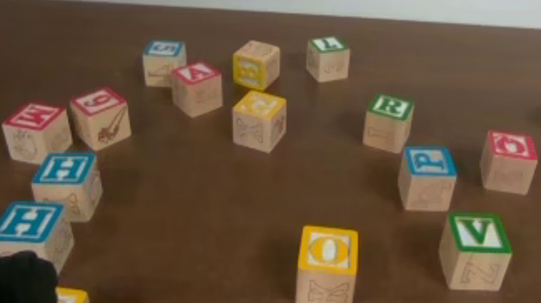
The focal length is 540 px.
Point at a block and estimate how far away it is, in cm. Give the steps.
Position in the image: (327, 275)
Edges: (298, 265), (357, 272)
Apparent size = √((357 - 298)² + (272 - 265)²) = 59 px
True size ≈ 3.1 cm
Depth = focal length · true size / apparent size = 540 · 3.1 / 59 = 28.4 cm
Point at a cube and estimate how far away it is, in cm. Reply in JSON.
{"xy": [39, 137], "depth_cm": 36.8}
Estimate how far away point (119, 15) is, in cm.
59.9
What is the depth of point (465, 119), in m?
0.463
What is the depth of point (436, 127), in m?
0.450
